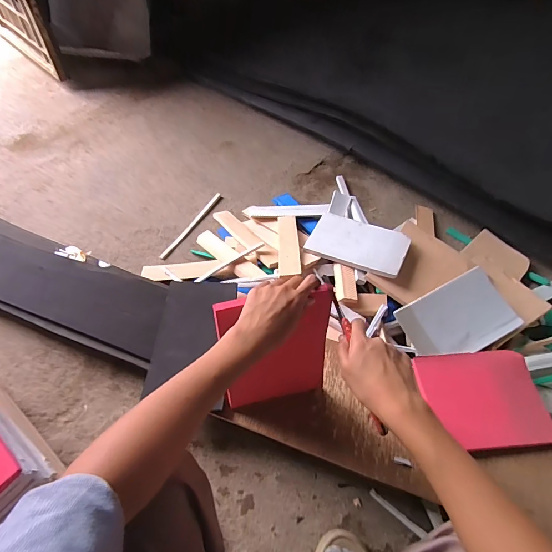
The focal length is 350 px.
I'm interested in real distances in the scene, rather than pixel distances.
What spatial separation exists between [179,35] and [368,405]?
200.8 cm

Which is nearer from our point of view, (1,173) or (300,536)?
(300,536)

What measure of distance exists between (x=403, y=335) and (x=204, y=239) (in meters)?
0.539

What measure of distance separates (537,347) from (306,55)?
152.3 cm

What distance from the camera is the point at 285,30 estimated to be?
1.722m

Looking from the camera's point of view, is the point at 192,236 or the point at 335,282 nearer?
the point at 335,282

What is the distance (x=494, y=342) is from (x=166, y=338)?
0.669 metres

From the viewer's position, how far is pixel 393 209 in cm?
108.5

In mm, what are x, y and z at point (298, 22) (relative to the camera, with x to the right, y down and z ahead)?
(105, -1163, 1673)

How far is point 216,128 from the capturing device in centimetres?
133.2

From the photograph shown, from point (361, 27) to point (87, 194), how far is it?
132.1cm

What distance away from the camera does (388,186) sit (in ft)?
3.778

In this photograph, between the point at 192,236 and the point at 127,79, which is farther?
the point at 127,79

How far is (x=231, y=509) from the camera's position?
0.613 m

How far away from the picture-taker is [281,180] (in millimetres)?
1136

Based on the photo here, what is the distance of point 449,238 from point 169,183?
85.1 centimetres

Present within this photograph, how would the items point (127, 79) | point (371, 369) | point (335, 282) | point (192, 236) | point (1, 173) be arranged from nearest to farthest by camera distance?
1. point (371, 369)
2. point (335, 282)
3. point (192, 236)
4. point (1, 173)
5. point (127, 79)

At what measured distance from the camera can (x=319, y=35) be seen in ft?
5.392

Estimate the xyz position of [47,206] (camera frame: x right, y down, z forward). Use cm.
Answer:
(-65.8, -20.1, 103.5)

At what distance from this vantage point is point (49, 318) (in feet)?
2.570

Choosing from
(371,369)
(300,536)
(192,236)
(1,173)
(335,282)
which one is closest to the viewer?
(371,369)

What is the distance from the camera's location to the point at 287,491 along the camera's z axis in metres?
0.630

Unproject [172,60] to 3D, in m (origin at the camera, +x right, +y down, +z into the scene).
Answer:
(-0.463, -0.965, 1.631)
